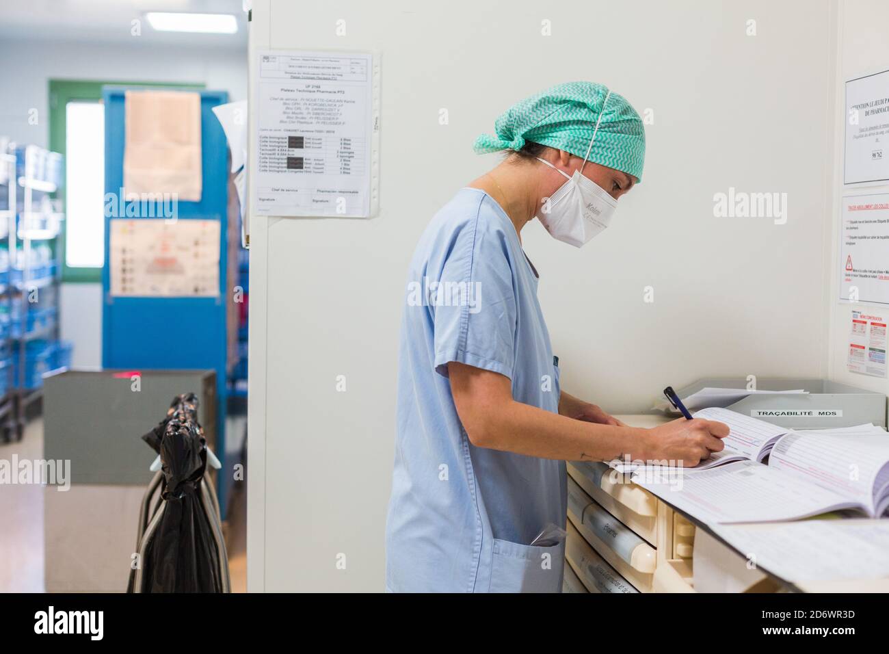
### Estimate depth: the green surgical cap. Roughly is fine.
1.6 m.

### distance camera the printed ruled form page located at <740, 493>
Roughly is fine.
1.5 m.

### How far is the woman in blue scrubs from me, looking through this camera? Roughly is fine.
1.5 m.

